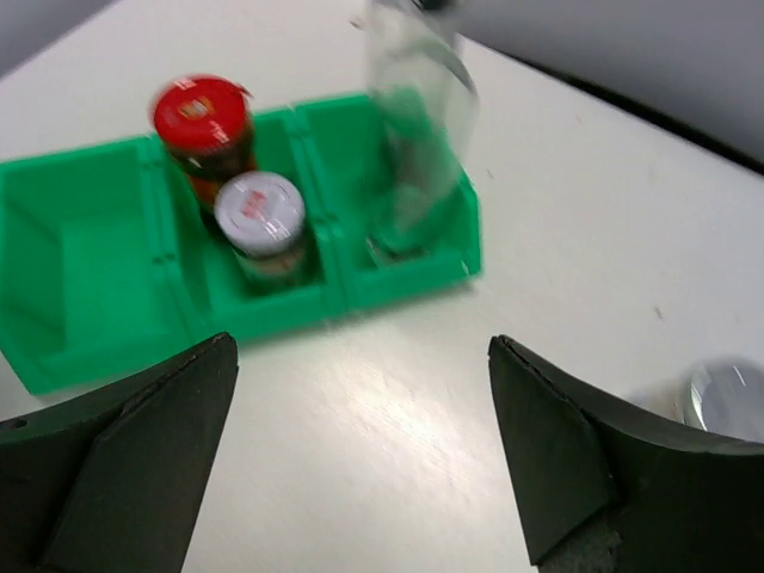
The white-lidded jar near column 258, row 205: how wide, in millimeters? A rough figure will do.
The white-lidded jar near column 258, row 205: about 57 millimeters.
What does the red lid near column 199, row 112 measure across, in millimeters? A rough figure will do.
Approximately 63 millimeters.
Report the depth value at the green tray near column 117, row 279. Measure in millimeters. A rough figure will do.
Roughly 411 millimeters from the viewpoint.
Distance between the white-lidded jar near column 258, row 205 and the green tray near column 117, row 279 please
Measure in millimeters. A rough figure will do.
Close to 172 millimeters.
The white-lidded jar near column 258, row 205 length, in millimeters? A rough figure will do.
I'd guess 85 millimeters.
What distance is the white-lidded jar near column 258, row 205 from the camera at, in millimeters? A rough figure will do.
334 millimeters, roughly.
